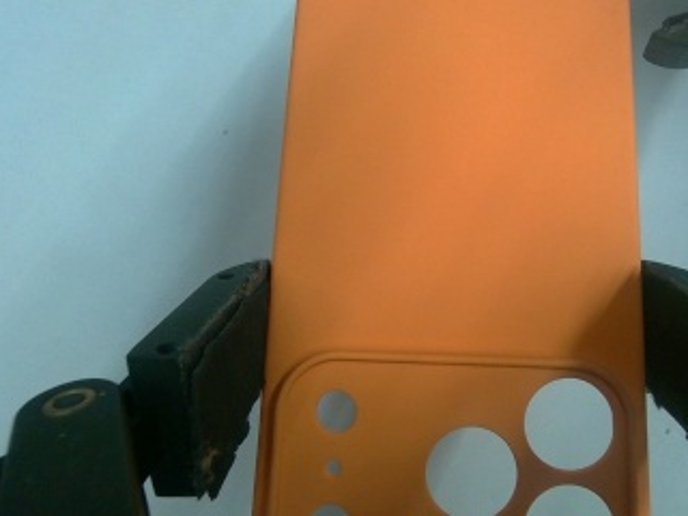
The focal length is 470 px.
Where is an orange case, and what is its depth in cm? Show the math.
Location: (456, 295)
Edge pixels: (274, 258), (639, 258)
Size in the image = 639 - 274 = 365 px
Real size ≈ 6.5 cm
Depth = focal length * real size / size in the image = 470 * 6.5 / 365 = 8.4 cm
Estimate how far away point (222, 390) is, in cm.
6.8
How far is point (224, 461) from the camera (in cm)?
6.9
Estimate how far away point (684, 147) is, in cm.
18.9
